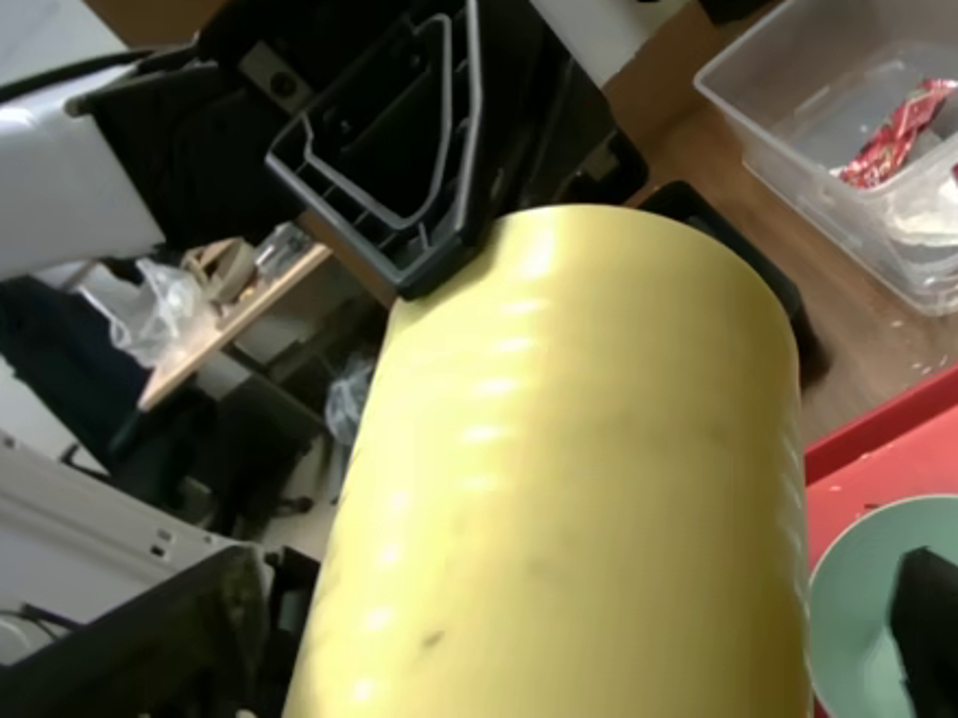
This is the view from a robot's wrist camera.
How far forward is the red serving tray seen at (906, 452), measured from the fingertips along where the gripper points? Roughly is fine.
26 centimetres.
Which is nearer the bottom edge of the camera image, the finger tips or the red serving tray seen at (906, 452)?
The finger tips.
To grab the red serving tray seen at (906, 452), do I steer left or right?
Right.
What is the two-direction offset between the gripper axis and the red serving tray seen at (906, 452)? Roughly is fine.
Right: 18 centimetres and down: 16 centimetres.
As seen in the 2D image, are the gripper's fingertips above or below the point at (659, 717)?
Above.
